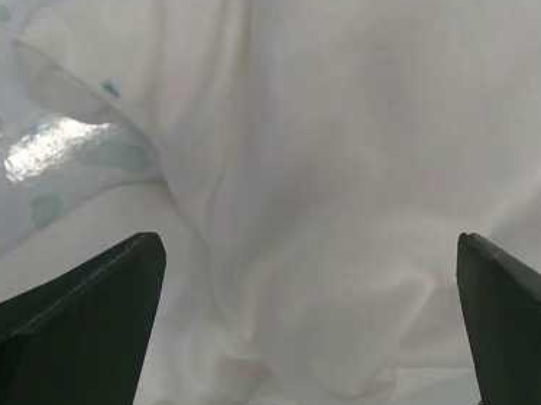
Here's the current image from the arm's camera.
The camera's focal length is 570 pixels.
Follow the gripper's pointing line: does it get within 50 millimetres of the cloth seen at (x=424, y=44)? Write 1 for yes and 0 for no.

1

